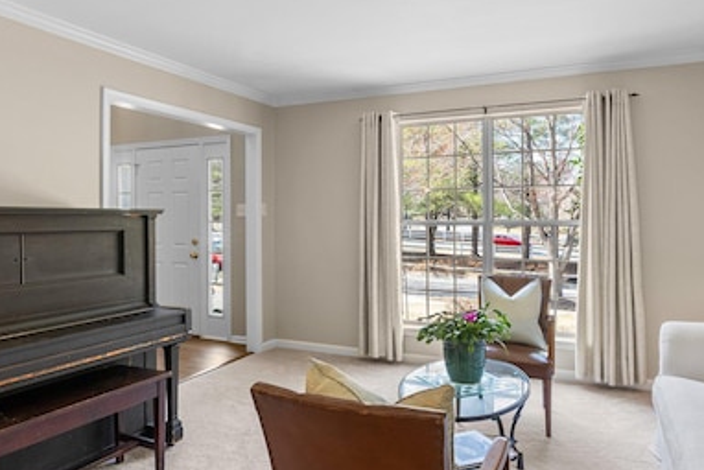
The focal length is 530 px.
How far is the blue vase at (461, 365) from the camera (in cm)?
264.6
